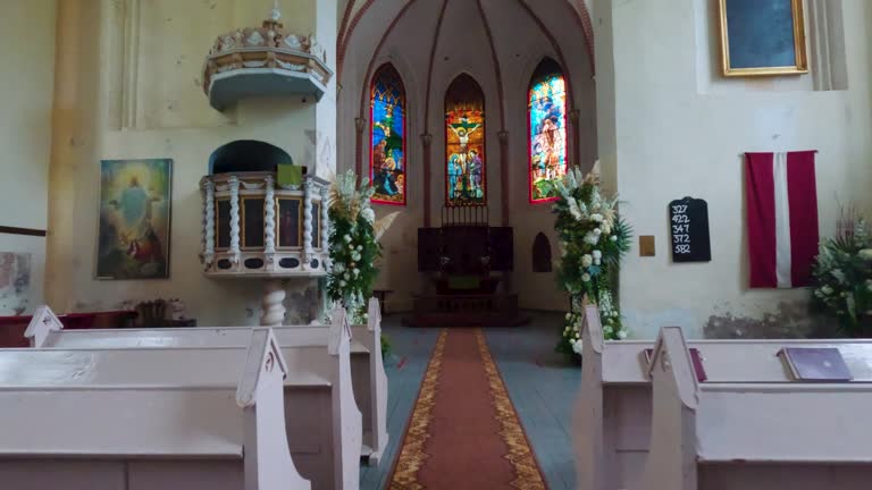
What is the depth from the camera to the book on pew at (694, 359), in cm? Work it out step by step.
Edges: (642, 352), (707, 376)
Actual size across the view ≈ 33.9 cm
Size in pixels = √((707 − 642)² + (376 − 352)²) = 69 px
Focal length ≈ 500 px
Distance = focal length × actual size / size in pixels = 500 × 33.9 / 69 = 245.7 cm
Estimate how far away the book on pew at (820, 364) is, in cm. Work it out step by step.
Edges: (777, 353), (853, 378)
Actual size across the view ≈ 39.5 cm
Size in pixels = √((853 − 777)² + (378 − 353)²) = 80 px
Distance = focal length × actual size / size in pixels = 500 × 39.5 / 80 = 246.9 cm
